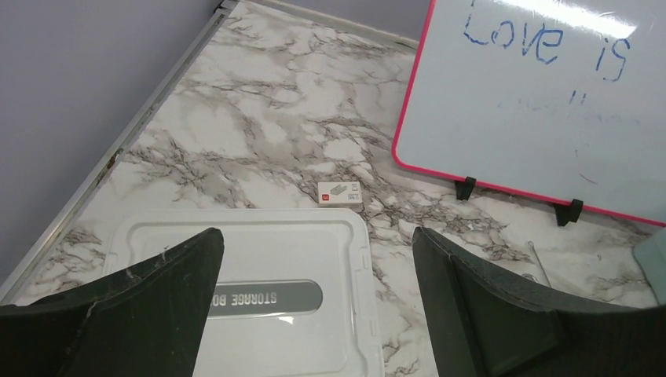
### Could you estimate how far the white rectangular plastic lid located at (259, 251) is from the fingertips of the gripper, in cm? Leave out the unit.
25.8

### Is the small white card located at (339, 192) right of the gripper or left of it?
right

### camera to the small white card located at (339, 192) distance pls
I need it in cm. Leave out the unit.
43.3

